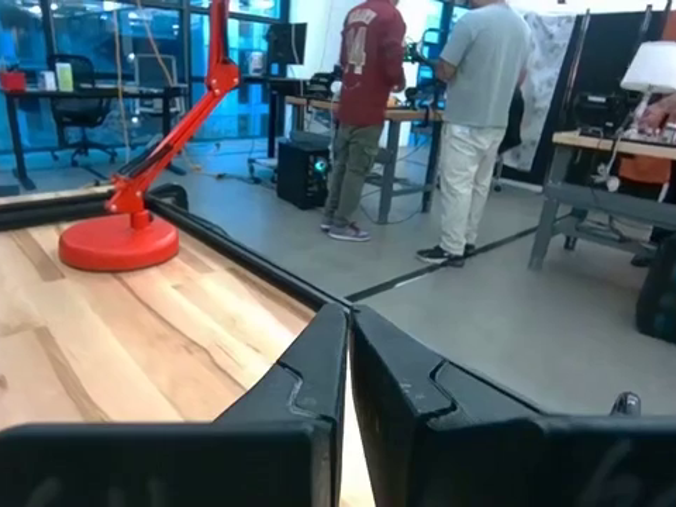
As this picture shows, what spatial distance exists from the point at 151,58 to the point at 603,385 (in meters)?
3.744

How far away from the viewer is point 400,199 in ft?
12.184

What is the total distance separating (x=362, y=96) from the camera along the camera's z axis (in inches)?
93.97

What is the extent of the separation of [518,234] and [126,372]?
3159mm

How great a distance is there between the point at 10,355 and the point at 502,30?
2.192m

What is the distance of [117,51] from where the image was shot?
3.439 meters

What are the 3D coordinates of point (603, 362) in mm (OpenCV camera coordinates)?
(1022, 421, 1815)

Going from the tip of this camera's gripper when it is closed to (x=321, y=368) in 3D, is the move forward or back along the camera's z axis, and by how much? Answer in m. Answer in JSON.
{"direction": "back", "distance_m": 0.037}

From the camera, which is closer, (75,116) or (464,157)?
(464,157)

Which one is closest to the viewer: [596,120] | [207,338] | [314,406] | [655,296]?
[314,406]

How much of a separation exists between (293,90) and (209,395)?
3.479 metres

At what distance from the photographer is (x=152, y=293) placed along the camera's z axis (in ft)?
1.620

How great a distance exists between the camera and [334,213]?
2.876m

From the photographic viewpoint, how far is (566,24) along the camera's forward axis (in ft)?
11.349

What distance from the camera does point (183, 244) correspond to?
62.8cm

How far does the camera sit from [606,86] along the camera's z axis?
9.536ft

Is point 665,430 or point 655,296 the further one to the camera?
point 655,296

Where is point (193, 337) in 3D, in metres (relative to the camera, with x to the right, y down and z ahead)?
(-0.136, 0.079, 0.425)

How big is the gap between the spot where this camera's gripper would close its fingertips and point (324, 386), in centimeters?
4.3

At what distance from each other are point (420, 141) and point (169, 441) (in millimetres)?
4254

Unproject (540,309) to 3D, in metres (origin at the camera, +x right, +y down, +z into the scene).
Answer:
(0.936, 0.259, 2.179)

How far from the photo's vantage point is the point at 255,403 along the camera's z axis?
62mm

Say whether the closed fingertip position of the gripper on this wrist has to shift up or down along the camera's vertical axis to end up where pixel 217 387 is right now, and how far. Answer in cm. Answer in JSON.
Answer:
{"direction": "down", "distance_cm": 8.9}

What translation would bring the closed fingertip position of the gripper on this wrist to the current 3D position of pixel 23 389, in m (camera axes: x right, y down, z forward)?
(-0.245, 0.085, 0.225)

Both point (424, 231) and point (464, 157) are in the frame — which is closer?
point (464, 157)

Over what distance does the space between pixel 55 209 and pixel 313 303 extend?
1.483 ft

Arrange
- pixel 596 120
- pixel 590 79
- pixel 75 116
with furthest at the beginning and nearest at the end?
pixel 75 116
pixel 590 79
pixel 596 120
